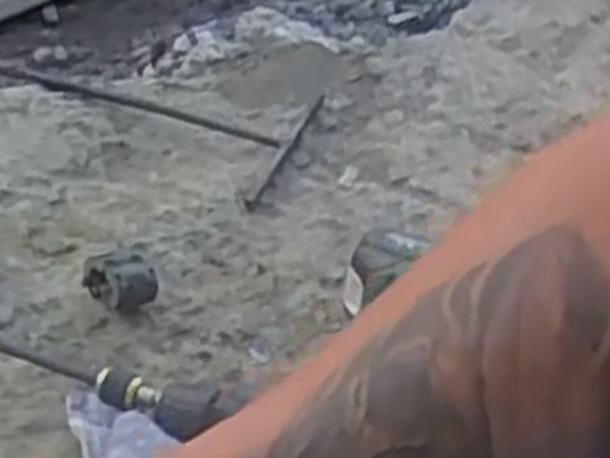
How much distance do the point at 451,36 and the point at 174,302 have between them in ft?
1.607

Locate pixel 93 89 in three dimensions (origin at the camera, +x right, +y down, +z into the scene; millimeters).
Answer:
(-186, -123, 998)

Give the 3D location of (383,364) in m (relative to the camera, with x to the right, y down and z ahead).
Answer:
(0.025, 0.044, 0.376)

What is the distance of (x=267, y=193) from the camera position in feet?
2.998

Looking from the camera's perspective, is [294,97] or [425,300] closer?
[425,300]

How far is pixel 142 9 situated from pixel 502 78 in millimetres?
620

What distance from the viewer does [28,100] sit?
0.956 metres

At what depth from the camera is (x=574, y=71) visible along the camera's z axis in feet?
3.730

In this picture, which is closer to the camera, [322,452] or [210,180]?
[322,452]

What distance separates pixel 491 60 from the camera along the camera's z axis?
1139 mm

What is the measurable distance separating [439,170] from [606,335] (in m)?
0.615

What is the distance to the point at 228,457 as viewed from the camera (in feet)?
1.274

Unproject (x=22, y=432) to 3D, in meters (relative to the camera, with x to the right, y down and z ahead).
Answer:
(-0.170, 0.123, 0.675)

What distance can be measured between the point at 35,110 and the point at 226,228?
205mm

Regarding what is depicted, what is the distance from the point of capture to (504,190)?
38.2cm

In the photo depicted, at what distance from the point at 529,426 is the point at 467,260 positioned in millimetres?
56

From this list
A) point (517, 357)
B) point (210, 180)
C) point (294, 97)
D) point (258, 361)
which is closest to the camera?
point (517, 357)

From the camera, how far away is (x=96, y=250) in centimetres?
83.9

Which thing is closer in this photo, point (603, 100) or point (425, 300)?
point (425, 300)

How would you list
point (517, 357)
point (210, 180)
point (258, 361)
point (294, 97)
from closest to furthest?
point (517, 357) < point (258, 361) < point (210, 180) < point (294, 97)

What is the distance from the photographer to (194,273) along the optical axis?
0.835 metres

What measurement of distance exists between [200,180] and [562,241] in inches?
23.36

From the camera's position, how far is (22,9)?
1.470 metres
